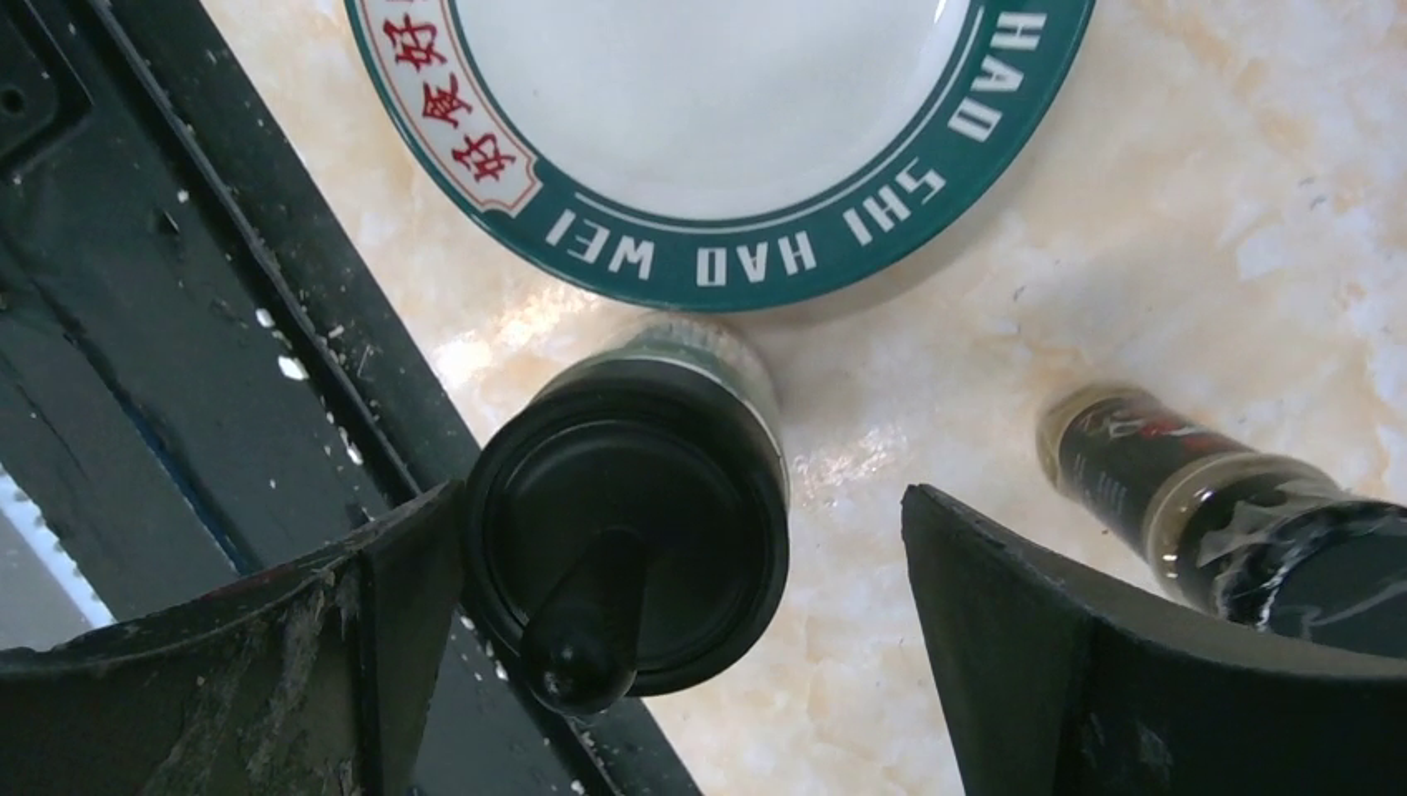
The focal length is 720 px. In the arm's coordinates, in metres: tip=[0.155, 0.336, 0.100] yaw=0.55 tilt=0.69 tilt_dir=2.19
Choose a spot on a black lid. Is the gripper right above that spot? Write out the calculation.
Black lid: at (628, 548)
Spot straight below the gripper: (684, 501)
Offset right in the image ≈ -0.007 m
Offset up in the image ≈ 0.002 m
Image right, in the arm's axes = (cos(yaw), sin(yaw)) = (cos(0.55), sin(0.55)) = (0.853, 0.523)
Image up, in the arm's axes = (-sin(yaw), cos(yaw)) = (-0.523, 0.853)
Move = offset right × image right + offset up × image up = -0.007 × (0.853, 0.523) + 0.002 × (-0.523, 0.853) = (-0.007, -0.002) m
Target = tip + move = (0.155, 0.336) + (-0.007, -0.002) = (0.148, 0.334) m
Distance to move = √((-0.007)² + (-0.002)²) = 0.007 m
Lined up (within 0.02 m)? 0.007 < 0.02, so yes
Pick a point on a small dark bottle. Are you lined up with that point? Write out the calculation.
Small dark bottle: at (1228, 514)
Spot straight below the gripper: (684, 501)
Offset right in the image ≈ 0.109 m
Offset up in the image ≈ 0.001 m
Image right, in the arm's axes = (cos(yaw), sin(yaw)) = (cos(0.55), sin(0.55)) = (0.853, 0.523)
Image up, in the arm's axes = (-sin(yaw), cos(yaw)) = (-0.523, 0.853)
Move = offset right × image right + offset up × image up = 0.109 × (0.853, 0.523) + 0.001 × (-0.523, 0.853) = (0.092, 0.058) m
Target = tip + move = (0.155, 0.336) + (0.092, 0.058) = (0.247, 0.394) m
Distance to move = √(0.092² + 0.058²) = 0.109 m
Lined up (within 0.02 m)? 0.109 ≥ 0.02, so no
